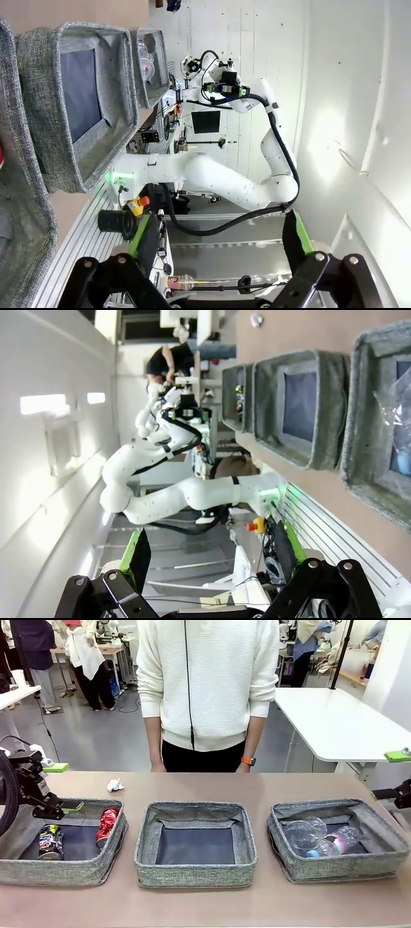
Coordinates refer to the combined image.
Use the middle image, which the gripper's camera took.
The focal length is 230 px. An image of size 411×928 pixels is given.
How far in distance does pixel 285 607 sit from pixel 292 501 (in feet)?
2.75

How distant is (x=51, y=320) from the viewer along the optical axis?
2.05 meters

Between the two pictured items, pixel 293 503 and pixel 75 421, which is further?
pixel 75 421

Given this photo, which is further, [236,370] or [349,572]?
[236,370]

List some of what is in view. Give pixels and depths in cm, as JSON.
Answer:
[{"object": "paper ball", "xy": [256, 319], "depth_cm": 66.2}]

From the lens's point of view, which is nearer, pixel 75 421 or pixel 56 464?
pixel 56 464

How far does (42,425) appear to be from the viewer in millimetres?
2176

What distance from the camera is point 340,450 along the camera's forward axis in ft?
1.25

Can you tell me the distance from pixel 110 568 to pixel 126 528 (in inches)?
171.88

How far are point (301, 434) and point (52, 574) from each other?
8.880ft

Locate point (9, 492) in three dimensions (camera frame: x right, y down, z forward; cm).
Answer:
(-168.4, 19.5, 151.6)

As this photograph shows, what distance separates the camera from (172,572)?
148.62 inches

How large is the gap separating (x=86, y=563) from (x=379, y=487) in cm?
364.1

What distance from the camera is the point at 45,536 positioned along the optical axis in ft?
6.62

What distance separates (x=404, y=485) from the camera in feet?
0.77

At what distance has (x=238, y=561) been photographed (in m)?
1.17

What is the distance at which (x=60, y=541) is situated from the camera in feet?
7.78

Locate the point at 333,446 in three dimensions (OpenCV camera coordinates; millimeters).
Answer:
(230, -42, 373)
